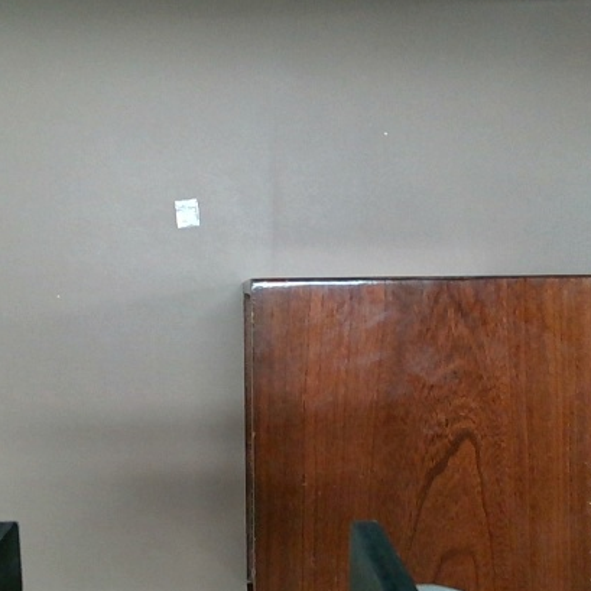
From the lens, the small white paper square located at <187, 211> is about 60 cm away.
